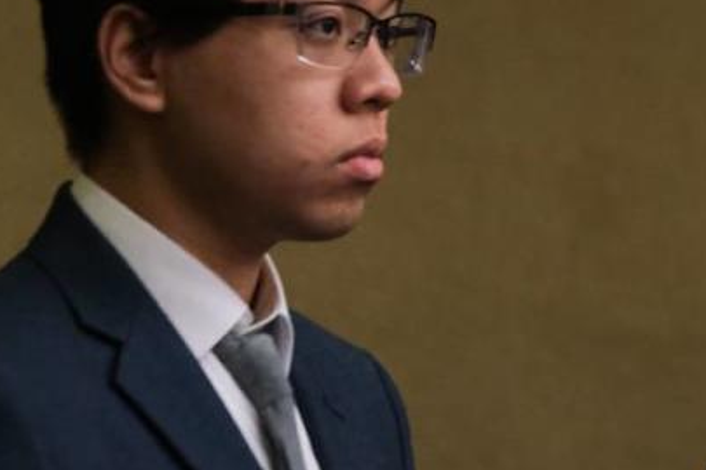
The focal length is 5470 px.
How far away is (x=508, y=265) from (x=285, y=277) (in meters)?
0.78

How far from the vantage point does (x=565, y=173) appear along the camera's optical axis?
11.5 metres

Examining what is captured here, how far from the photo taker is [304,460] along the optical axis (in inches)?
183

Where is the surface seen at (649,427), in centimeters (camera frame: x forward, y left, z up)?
(1164, -63, -41)

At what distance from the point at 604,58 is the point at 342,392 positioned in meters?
6.73

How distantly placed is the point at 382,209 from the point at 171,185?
6.50 m

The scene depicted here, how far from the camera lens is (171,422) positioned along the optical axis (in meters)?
4.36

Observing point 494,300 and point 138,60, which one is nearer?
point 138,60

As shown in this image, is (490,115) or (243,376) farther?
(490,115)

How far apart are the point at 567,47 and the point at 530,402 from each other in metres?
0.76

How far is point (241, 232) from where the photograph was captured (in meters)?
4.59

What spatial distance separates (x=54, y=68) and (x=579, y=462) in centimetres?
679

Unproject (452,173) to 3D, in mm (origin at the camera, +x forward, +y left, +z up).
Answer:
(11264, -205, 127)

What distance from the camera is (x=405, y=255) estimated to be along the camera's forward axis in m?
11.1

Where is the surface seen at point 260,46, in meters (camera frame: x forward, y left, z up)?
(4.54, 0.08, 0.16)

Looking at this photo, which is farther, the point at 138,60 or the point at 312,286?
the point at 312,286

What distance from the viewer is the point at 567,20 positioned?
1150cm

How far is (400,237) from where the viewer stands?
1112 centimetres

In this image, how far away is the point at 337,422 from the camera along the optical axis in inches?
190

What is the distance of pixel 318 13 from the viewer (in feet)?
15.0

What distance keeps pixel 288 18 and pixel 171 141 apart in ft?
0.47
